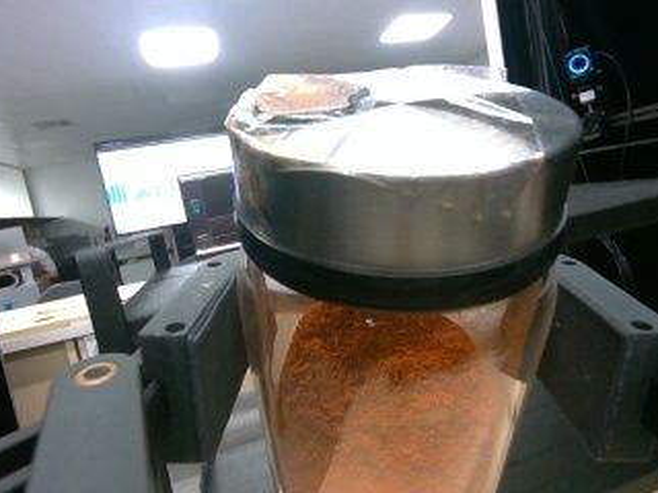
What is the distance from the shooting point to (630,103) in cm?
119.6

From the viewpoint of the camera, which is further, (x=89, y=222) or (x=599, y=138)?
(x=89, y=222)

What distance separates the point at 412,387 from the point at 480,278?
0.021 meters

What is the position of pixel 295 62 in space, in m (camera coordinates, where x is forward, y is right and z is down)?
(4.384, -0.329, -1.808)

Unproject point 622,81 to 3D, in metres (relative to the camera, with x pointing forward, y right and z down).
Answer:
(1.209, 0.826, -0.467)

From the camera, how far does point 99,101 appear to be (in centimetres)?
448.8

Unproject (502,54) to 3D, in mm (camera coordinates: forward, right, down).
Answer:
(1372, 548, -606)

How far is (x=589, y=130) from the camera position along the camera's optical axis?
1.277 metres

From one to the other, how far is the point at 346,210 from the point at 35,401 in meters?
1.686

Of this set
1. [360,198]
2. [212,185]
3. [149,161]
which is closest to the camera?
[360,198]

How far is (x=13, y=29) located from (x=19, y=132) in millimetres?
1999

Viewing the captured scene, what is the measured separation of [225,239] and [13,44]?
8.935ft

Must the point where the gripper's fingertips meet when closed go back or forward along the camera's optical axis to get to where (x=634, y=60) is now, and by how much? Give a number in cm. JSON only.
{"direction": "forward", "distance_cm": 106.1}

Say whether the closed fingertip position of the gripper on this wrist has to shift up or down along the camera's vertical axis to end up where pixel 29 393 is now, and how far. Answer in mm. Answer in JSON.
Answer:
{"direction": "down", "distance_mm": 442}

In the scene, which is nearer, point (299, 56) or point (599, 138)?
point (599, 138)

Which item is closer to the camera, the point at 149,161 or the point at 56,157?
the point at 149,161

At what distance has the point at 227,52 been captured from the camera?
13.179 ft

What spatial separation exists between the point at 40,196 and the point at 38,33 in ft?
8.838

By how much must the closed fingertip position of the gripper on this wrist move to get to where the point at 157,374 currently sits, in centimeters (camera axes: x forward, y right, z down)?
(-4.1, -4.3, 1.4)

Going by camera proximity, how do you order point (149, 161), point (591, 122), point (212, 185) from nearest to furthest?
point (591, 122)
point (212, 185)
point (149, 161)

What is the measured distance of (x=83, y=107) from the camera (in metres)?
4.562

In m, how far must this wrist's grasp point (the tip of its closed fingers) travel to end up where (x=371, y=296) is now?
0.052

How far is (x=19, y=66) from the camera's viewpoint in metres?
3.638

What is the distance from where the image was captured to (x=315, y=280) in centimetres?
6.2

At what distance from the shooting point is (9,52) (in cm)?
343.4

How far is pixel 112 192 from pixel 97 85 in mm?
1067

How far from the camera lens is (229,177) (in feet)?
6.499
